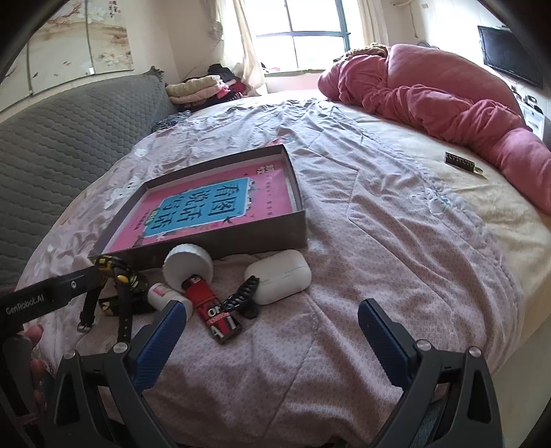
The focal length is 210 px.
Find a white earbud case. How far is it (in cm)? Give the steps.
Pixel: (279, 281)
Edge pixels: (258, 284), (308, 264)
Apparent size = sqrt((308 - 258)^2 + (284 - 264)^2) = 54 px
Real size ≈ 4.6 cm
Depth = focal length * real size / apparent size = 210 * 4.6 / 54 = 17.9 cm
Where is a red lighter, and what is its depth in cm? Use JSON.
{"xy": [211, 312], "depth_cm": 16.9}
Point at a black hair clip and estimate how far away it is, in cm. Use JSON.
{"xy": [240, 296], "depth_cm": 16.9}
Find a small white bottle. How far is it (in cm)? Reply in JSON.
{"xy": [161, 294], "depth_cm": 17.5}
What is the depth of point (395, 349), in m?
0.065
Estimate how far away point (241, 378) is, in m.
0.127
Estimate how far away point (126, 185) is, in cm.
47.9
